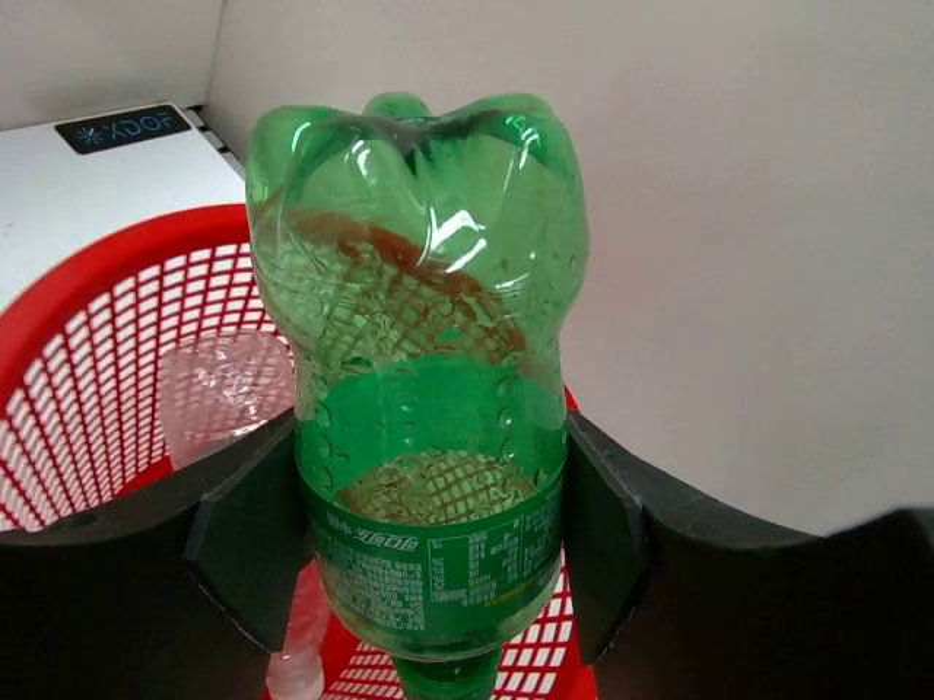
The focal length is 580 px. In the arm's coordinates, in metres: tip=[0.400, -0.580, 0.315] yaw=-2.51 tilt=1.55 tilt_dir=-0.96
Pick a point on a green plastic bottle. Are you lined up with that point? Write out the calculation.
Green plastic bottle: at (416, 292)
Spot straight below the gripper: (435, 419)
Gap right in the picture ≈ -0.029 m
Gap up in the picture ≈ -0.005 m (as if seen from straight overhead; perspective puts the point's pixel above the landing spot)
Picture right, in the arm's axes = (cos(yaw), sin(yaw)) = (cos(-2.51), sin(-2.51)) = (-0.807, -0.590)
Picture up, in the arm's axes = (-sin(yaw), cos(yaw)) = (0.590, -0.807)
Move = gap right * picture right + gap up * picture up = -0.029 * (-0.807, -0.590) + (-0.005) * (0.590, -0.807) = (0.020, 0.021) m
New position = tip + move = (0.400, -0.580) + (0.020, 0.021) = (0.420, -0.559) m
Length of the move = sqrt(0.020^2 + 0.021^2) = 0.029 m
Lined up (within 0.02 m)? 0.029 >= 0.02, so no
